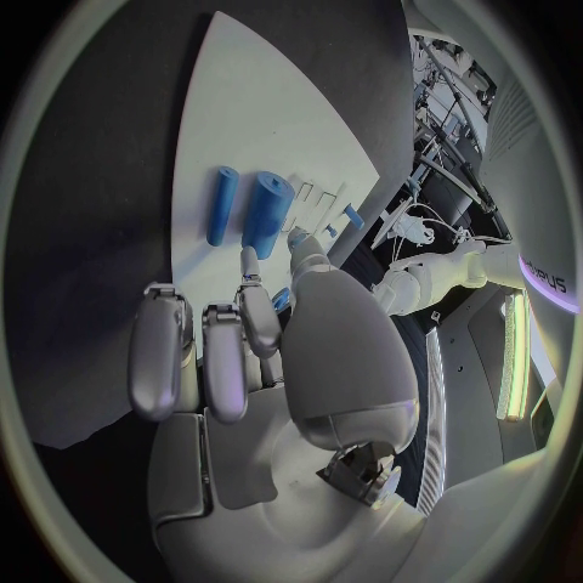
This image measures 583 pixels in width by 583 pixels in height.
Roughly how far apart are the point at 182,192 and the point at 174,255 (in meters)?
0.05

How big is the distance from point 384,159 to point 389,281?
0.740ft

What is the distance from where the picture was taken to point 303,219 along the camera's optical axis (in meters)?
0.19

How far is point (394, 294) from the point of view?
0.33 m

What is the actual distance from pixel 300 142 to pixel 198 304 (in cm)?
17.6

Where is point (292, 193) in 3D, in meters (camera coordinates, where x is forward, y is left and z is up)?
(0.118, -0.004, 0.060)

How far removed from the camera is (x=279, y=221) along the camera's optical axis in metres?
0.13

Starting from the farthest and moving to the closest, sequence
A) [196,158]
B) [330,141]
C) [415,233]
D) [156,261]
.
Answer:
[415,233] → [330,141] → [156,261] → [196,158]

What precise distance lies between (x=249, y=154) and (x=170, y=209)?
0.06 metres

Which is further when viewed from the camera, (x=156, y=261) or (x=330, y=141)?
(x=330, y=141)

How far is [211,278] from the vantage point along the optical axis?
0.551ft

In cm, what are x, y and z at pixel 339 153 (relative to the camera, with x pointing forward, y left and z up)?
(16.3, -6.2, 13.2)

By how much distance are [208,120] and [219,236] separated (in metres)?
0.07

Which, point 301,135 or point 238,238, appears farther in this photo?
point 238,238

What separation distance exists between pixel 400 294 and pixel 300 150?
34.5cm

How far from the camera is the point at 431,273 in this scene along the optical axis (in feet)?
1.02

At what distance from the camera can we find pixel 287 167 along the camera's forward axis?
132 millimetres

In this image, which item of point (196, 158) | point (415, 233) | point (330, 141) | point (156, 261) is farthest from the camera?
point (415, 233)

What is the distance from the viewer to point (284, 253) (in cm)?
25.3

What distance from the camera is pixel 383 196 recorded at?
0.45 meters

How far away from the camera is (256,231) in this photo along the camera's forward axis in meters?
0.13

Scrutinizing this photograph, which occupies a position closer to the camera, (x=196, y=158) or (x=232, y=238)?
(x=196, y=158)

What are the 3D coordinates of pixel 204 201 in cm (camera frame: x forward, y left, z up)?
(10.2, 5.9, 5.2)
